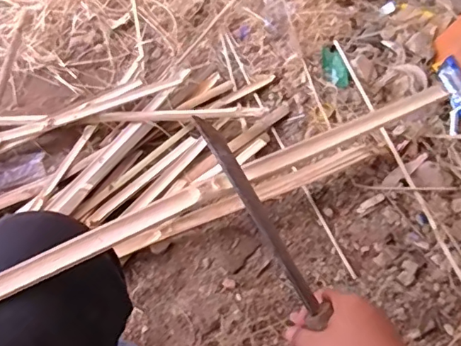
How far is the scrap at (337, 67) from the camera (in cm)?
116.7
